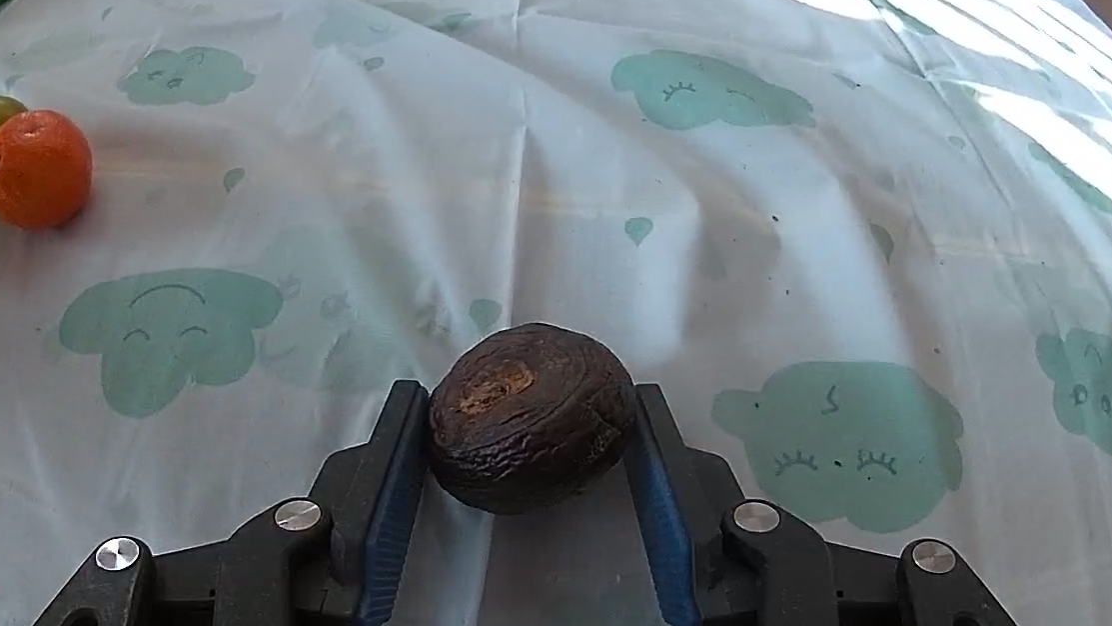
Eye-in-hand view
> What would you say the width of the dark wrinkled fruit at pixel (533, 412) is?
3.8 cm
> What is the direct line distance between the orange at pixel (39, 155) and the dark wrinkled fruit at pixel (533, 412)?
16.4 cm
